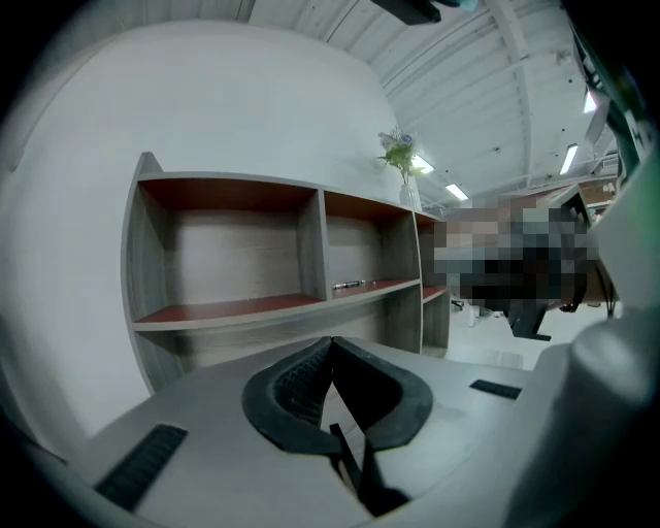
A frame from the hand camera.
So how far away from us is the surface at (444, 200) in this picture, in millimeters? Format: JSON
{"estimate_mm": 3840}
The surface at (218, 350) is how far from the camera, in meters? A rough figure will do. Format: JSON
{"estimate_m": 0.27}
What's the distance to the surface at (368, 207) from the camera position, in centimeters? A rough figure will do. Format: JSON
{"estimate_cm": 38}
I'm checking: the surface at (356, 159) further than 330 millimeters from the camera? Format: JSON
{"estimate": true}
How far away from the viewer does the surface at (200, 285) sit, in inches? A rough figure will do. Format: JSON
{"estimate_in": 10}
